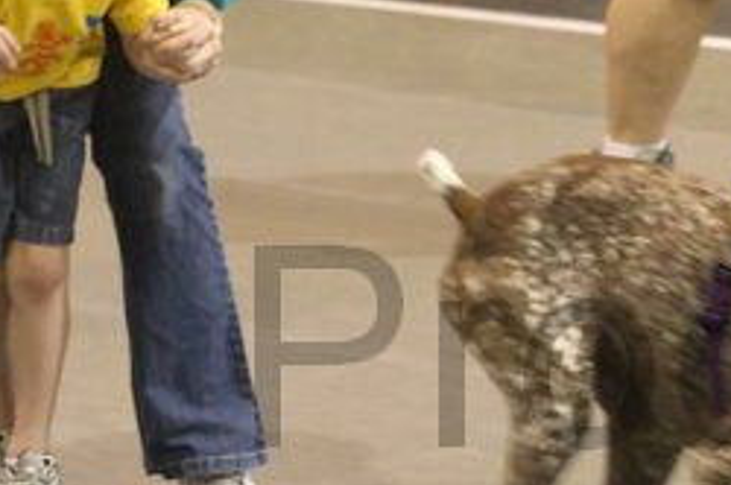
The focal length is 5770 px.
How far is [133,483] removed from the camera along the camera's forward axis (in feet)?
26.9

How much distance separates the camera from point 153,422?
7612 mm

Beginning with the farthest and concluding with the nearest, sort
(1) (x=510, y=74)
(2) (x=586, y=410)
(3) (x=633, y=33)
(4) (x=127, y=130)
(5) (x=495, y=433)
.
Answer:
1. (1) (x=510, y=74)
2. (3) (x=633, y=33)
3. (5) (x=495, y=433)
4. (4) (x=127, y=130)
5. (2) (x=586, y=410)

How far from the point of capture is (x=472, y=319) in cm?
633

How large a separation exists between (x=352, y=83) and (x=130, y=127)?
658cm

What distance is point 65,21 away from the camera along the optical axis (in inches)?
271

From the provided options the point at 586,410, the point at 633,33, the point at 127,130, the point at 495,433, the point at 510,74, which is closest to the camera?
the point at 586,410

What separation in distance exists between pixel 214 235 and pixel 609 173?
1354 mm

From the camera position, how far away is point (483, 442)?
8.62 metres

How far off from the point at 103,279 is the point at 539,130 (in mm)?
2645

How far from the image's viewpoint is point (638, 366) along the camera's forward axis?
20.9 ft

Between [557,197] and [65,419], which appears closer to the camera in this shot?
[557,197]

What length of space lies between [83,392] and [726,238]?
9.37 ft

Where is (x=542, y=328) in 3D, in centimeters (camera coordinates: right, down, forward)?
(19, 9, 620)

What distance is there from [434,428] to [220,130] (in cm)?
418

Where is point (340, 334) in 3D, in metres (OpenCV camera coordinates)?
(-0.04, 0.16, 9.76)

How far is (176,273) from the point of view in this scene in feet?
24.7

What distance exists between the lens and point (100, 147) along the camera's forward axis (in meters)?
7.46

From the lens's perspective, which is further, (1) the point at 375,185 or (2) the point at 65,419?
(1) the point at 375,185

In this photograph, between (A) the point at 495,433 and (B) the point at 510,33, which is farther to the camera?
(B) the point at 510,33

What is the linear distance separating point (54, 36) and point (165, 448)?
2.88ft

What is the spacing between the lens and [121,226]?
7.54 metres

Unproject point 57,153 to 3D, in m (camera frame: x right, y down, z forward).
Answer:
(-0.39, -0.11, 7.27)
